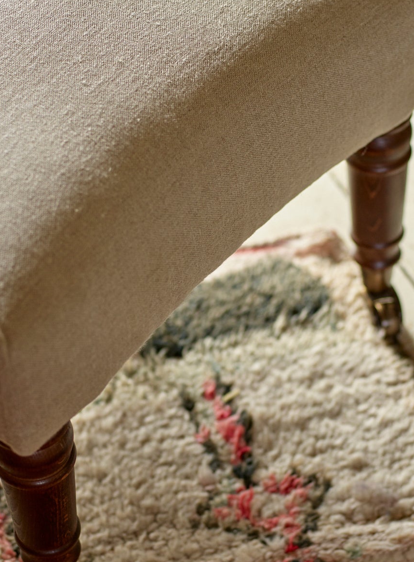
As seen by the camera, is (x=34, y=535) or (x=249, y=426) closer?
(x=34, y=535)

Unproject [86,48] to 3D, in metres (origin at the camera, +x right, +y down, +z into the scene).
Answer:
(-0.07, -0.14, 0.59)

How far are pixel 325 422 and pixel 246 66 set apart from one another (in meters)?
0.38

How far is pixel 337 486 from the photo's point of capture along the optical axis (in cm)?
82

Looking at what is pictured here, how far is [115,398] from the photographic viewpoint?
89cm

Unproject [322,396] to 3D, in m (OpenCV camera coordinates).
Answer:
(0.11, 0.11, 0.89)

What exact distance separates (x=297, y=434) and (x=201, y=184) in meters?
0.35

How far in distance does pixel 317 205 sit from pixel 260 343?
23 cm

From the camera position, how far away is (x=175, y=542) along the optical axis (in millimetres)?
785

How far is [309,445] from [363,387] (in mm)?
85

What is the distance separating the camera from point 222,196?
606 mm

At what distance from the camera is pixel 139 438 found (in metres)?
0.86

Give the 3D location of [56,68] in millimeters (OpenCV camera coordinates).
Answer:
(-89, -125, 580)

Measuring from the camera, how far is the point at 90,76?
1.89ft

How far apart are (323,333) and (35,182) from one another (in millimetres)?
479

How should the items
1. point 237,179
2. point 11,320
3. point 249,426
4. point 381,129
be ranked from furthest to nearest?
1. point 249,426
2. point 381,129
3. point 237,179
4. point 11,320

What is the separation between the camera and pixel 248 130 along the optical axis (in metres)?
0.61

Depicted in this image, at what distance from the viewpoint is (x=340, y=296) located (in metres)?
0.98

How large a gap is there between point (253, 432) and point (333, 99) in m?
0.33

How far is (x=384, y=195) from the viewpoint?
2.70 feet

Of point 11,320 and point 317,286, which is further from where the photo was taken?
point 317,286

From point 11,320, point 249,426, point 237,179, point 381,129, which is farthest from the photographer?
point 249,426

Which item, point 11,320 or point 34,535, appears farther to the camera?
point 34,535
